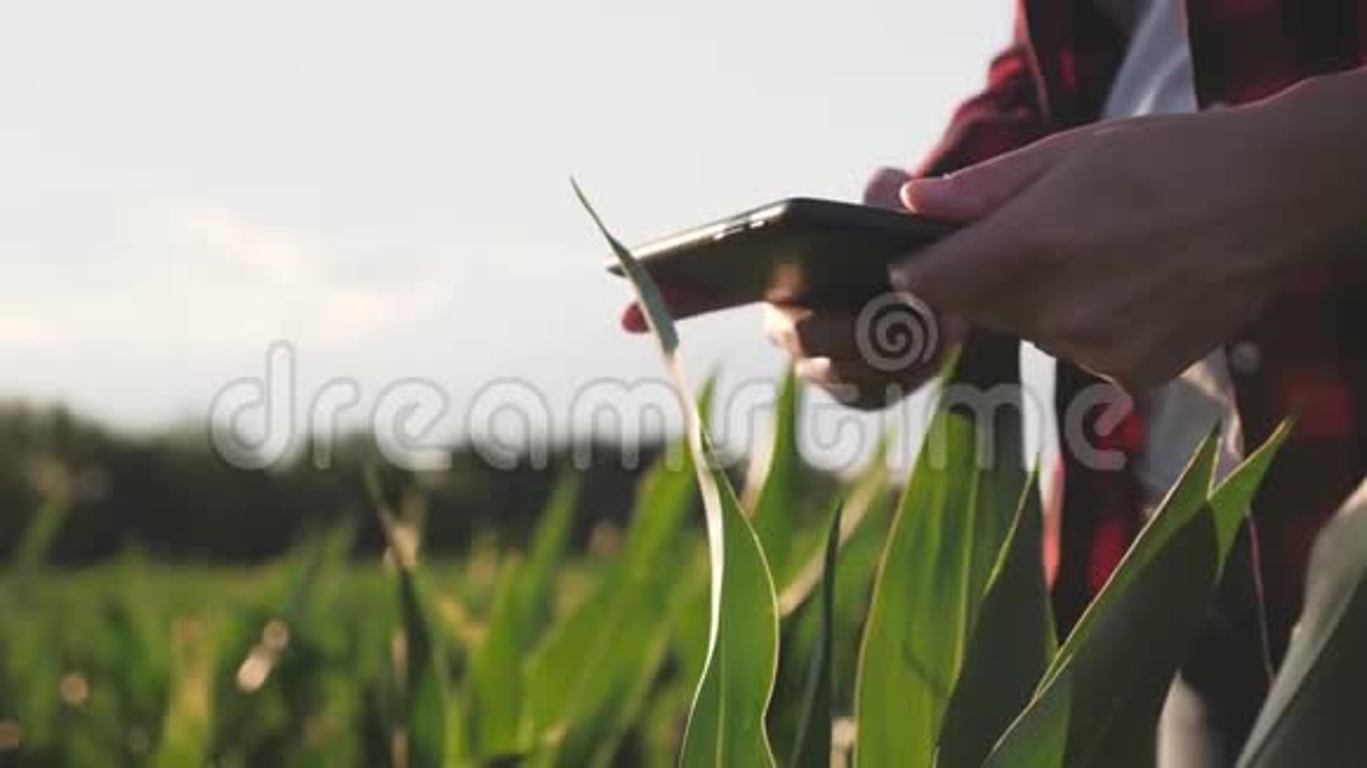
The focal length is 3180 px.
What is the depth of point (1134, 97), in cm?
236.2
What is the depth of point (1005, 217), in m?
1.795
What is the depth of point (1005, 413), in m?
1.957
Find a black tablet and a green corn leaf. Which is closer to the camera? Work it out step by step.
Black tablet: at (790, 253), depth ≈ 189.9 cm
Green corn leaf: at (517, 630), depth ≈ 281.0 cm
Compare the depths: 189.9 < 281.0
Closer to the camera: black tablet
